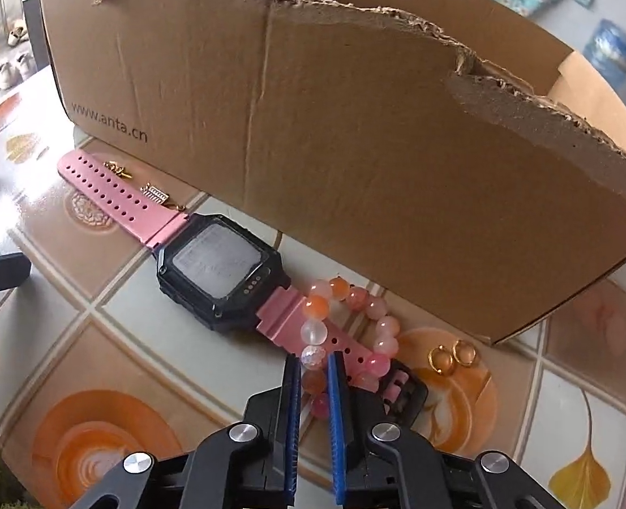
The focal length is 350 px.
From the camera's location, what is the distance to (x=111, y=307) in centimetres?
14.2

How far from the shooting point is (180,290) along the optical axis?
0.443ft

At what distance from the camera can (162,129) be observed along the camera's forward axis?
0.15m

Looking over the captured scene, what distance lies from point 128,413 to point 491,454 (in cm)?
13.3

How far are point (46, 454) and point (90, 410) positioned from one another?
3.3cm

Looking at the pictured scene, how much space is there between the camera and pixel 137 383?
0.418 ft

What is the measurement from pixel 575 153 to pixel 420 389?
110 mm

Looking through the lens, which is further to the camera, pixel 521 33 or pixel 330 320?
pixel 521 33

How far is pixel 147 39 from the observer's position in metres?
0.11

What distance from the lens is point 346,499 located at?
6.6cm

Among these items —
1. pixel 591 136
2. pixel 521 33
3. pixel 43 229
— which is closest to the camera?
pixel 591 136

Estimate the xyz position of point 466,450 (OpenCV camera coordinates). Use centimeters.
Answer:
(7.0, 8.8, 12.9)

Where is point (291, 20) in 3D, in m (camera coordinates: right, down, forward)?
(-0.007, -0.071, 0.087)

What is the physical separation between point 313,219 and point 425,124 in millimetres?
71

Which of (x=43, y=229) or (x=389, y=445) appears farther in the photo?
(x=43, y=229)

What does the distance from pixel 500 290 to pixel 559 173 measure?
0.207 ft

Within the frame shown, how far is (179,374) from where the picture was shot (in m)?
0.13

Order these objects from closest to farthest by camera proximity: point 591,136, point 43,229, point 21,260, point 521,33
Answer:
point 591,136, point 21,260, point 43,229, point 521,33

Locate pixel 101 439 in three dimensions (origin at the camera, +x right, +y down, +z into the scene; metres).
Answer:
(-0.090, 0.075, 0.110)

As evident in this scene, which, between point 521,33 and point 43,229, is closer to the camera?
point 43,229

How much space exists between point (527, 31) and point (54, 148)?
0.35m

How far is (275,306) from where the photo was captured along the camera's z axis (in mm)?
140

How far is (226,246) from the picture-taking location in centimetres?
14.6
